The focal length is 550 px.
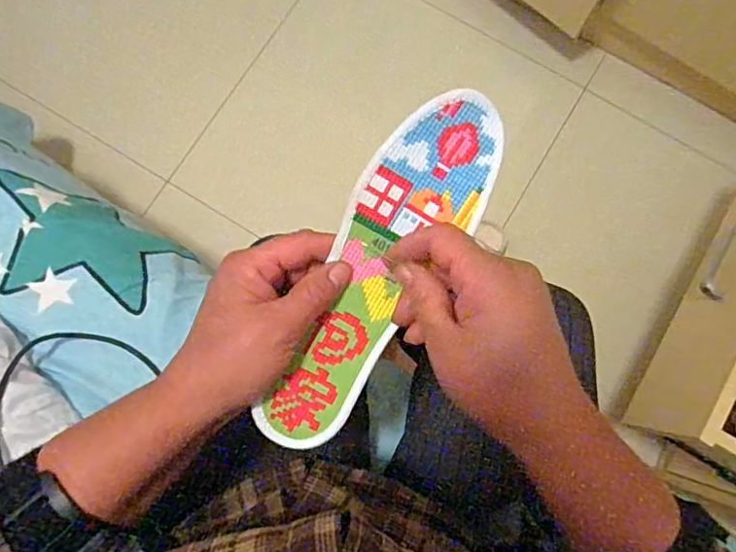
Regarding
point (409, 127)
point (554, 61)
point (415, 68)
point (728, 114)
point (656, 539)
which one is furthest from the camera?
point (415, 68)

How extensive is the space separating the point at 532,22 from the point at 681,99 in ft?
1.108

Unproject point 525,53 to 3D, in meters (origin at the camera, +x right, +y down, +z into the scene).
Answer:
(0.332, -0.468, 1.147)

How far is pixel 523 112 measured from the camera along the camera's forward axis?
115.2cm

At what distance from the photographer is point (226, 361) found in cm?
27.8

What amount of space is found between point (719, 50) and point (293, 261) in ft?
3.409

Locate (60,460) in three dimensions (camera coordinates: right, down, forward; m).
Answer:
(-0.147, 0.088, 0.270)

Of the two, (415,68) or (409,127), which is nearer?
(409,127)

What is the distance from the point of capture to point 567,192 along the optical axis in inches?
41.29

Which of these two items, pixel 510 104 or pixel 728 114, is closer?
pixel 728 114

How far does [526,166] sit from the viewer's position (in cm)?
107.1

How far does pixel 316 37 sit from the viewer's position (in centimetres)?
121.3

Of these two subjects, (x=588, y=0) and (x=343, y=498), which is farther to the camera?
(x=588, y=0)

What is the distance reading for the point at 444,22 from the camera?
1.193 meters

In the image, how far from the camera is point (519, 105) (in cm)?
115.7

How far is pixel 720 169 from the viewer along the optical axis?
979mm

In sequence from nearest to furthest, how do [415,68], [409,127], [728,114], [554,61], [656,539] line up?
1. [656,539]
2. [409,127]
3. [728,114]
4. [554,61]
5. [415,68]

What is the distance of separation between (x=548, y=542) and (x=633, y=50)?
1.082 m

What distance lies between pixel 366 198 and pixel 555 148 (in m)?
0.885

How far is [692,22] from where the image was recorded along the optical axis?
99.3cm

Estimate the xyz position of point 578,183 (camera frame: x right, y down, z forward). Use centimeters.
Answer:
(40.6, -18.0, 105.4)

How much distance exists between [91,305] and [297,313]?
33.1 cm

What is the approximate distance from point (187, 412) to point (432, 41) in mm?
1127
